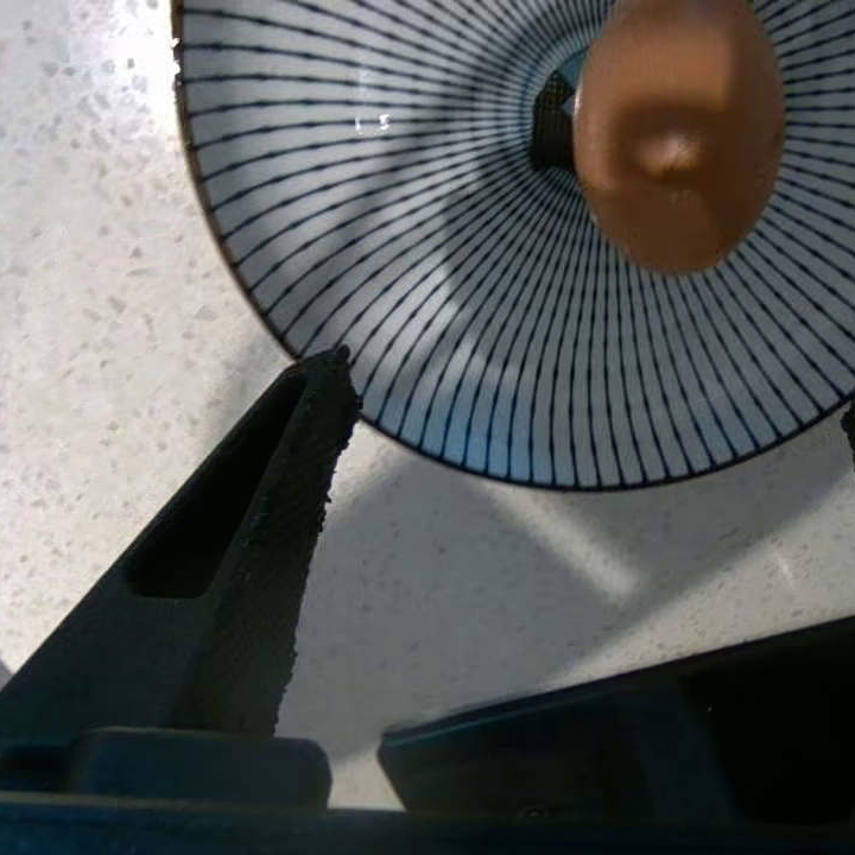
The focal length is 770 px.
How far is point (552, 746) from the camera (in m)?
0.291
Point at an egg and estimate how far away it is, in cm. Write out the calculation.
Position in the image: (679, 144)
Edges: (571, 137), (784, 137)
Size in the image = 784 - 571 = 213 px
Real size ≈ 4.2 cm
Distance = focal length * real size / size in the image = 770 * 4.2 / 213 = 15.2 cm
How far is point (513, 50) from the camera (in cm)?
17.2
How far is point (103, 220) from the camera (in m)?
0.186
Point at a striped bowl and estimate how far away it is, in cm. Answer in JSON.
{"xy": [479, 298], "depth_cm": 19.7}
